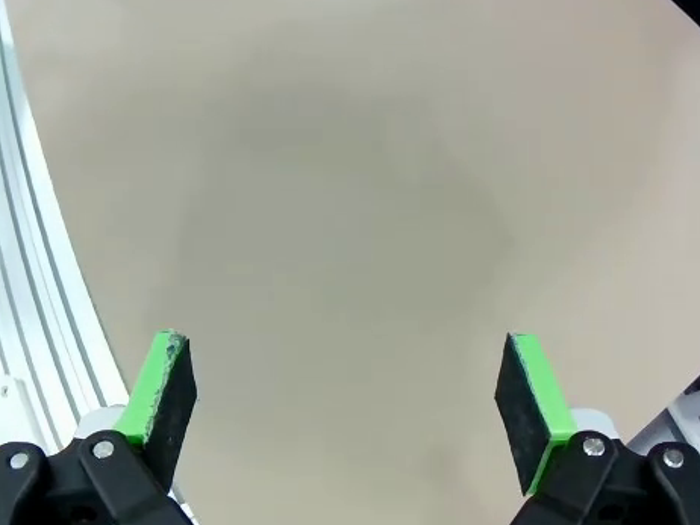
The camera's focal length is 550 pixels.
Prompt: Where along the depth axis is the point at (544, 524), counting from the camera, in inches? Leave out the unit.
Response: 3.0

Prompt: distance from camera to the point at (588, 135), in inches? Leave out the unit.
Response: 15.3

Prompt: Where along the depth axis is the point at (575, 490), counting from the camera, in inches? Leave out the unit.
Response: 3.3

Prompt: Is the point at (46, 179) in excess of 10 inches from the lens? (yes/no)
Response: yes

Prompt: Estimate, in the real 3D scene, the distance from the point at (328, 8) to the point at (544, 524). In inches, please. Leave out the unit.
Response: 17.7

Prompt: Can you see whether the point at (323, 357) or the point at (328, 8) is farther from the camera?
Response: point at (328, 8)

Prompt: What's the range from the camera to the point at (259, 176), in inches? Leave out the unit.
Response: 14.9

